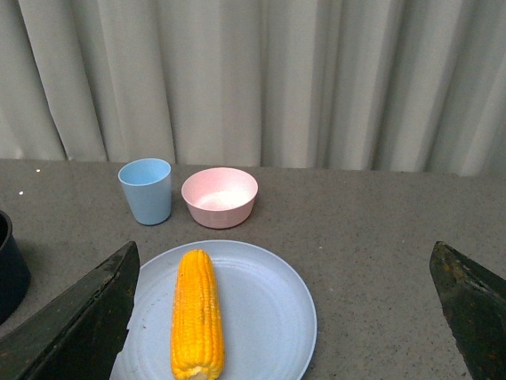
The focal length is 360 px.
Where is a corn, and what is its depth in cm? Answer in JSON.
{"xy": [197, 343], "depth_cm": 32.6}
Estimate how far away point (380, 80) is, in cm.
61.4
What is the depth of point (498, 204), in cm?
59.9
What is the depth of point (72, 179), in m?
0.675
